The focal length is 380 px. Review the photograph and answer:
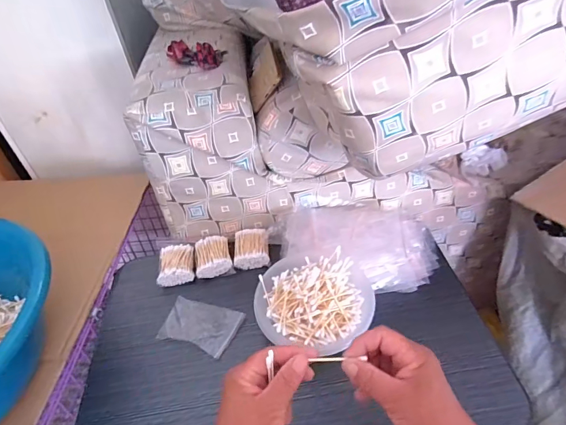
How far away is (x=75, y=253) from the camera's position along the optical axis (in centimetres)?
69.5

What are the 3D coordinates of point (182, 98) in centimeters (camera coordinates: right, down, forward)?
(-14.4, -16.4, 54.0)

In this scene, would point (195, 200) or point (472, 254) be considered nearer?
point (195, 200)

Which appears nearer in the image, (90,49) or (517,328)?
(517,328)

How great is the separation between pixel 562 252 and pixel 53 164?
3.348 ft

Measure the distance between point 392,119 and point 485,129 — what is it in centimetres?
12.4

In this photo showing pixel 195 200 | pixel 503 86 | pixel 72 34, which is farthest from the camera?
pixel 72 34

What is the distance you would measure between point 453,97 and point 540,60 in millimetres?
93

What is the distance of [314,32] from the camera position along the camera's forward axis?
37.4 centimetres

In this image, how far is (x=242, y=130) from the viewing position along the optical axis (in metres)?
0.559

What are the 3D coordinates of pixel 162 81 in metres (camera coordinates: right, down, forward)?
(-0.184, -0.201, 0.576)

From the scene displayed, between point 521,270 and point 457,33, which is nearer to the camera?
point 457,33

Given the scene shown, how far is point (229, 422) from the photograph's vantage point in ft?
1.047

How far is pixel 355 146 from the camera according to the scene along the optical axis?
46.8 cm

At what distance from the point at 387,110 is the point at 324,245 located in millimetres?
268

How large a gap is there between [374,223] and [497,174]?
0.323m

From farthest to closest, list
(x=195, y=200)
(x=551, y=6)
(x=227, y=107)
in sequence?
(x=195, y=200)
(x=227, y=107)
(x=551, y=6)

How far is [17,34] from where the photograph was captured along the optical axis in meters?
0.729

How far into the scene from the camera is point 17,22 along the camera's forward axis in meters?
0.717

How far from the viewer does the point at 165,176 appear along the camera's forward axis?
606mm

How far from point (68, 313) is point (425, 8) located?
2.091 ft

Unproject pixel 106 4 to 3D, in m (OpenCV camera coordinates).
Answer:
(-0.332, -0.391, 0.707)

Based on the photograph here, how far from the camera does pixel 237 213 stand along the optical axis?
2.234ft
